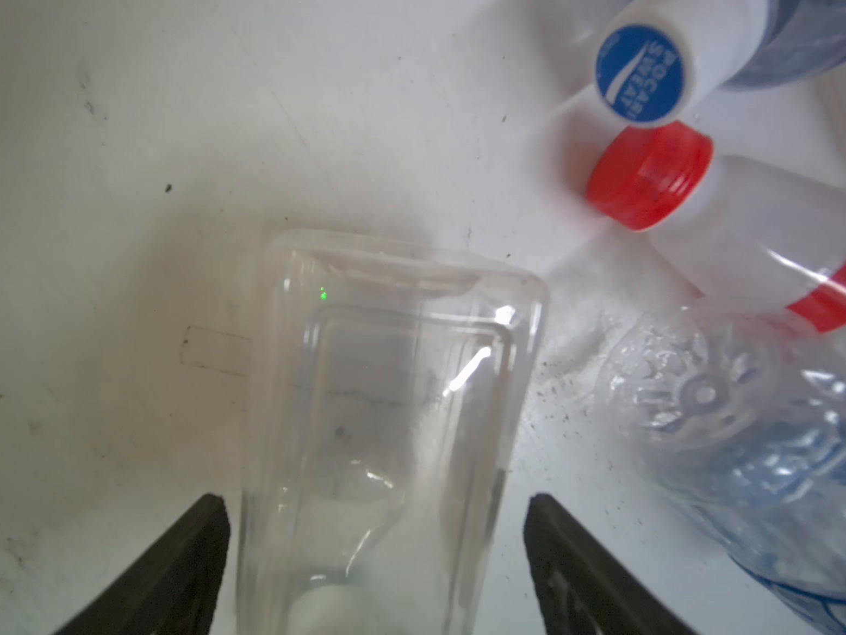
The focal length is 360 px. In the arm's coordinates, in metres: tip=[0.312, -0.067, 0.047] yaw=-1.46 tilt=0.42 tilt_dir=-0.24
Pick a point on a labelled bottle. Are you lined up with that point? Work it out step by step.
Labelled bottle: at (776, 241)
Going straight down, the gripper lands at: (363, 452)
Offset right in the picture ≈ 0.115 m
Offset up in the picture ≈ 0.067 m
Picture right, in the arm's axes = (cos(yaw), sin(yaw)) = (cos(-1.46), sin(-1.46)) = (0.111, -0.994)
Picture up, in the arm's axes = (-sin(yaw), cos(yaw)) = (0.994, 0.111)
Move = offset right × picture right + offset up × picture up = 0.115 × (0.111, -0.994) + 0.067 × (0.994, 0.111) = (0.079, -0.107) m
Goal = tip + move = (0.312, -0.067) + (0.079, -0.107) = (0.391, -0.174) m
Length of the move = √(0.079² + (-0.107)²) = 0.133 m
Lined up (within 0.02 m)? 0.133 ≥ 0.02, so no
